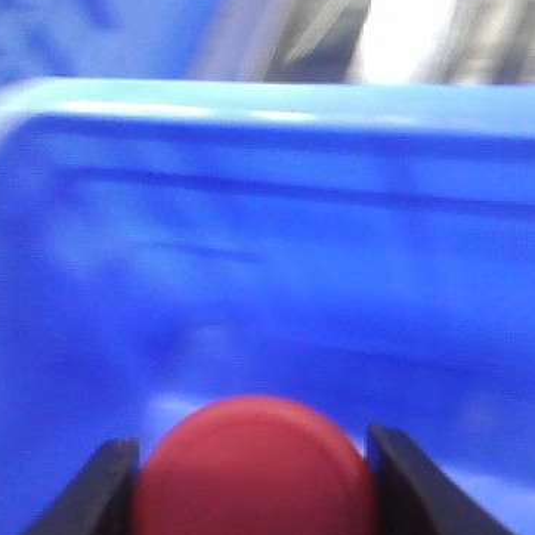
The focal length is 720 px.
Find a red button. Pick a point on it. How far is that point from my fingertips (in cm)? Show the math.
Where the fingertips would meet: at (254, 488), depth ≈ 11.7 cm
Red button: at (254, 506), depth ≈ 9.8 cm
Forward = object depth − fingertip depth = 9.8 − 11.7 = -1.9 cm
Right of the fingertips ≈ 0.0 cm
Down from the fingertips ≈ -0.3 cm
Straight-line distance = √(forward² + right² + down²) = √((-1.9)² + 0.0² + (-0.3)²) = 1.9 cm
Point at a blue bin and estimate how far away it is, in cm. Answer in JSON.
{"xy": [472, 269], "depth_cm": 21.1}
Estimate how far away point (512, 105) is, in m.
0.16
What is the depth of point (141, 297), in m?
0.30
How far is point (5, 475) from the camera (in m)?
0.25
